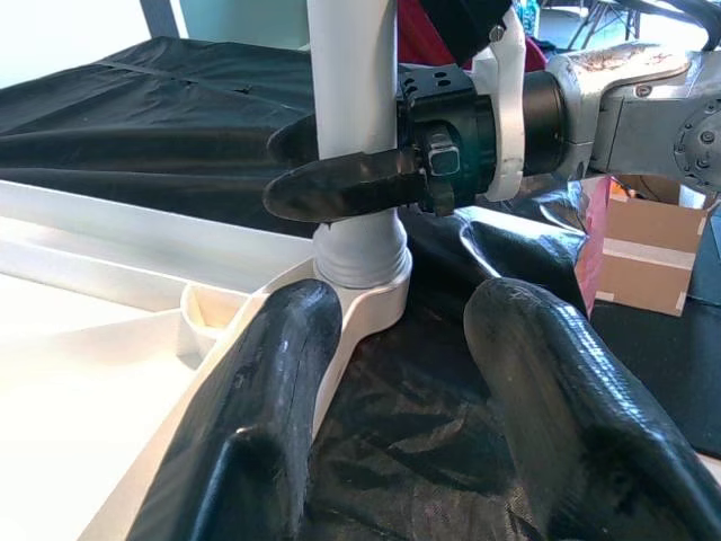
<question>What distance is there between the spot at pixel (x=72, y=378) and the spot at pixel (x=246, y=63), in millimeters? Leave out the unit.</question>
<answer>492</answer>
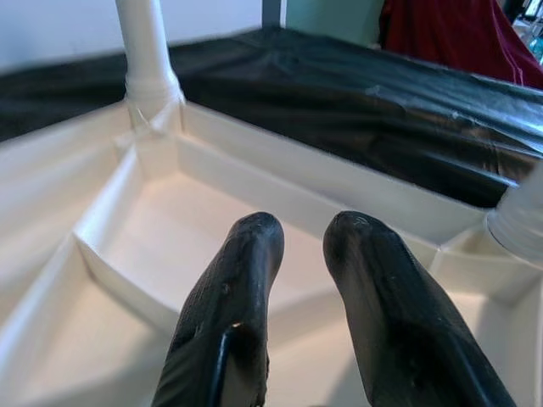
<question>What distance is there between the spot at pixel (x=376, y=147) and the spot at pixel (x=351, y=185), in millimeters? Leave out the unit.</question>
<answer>105</answer>
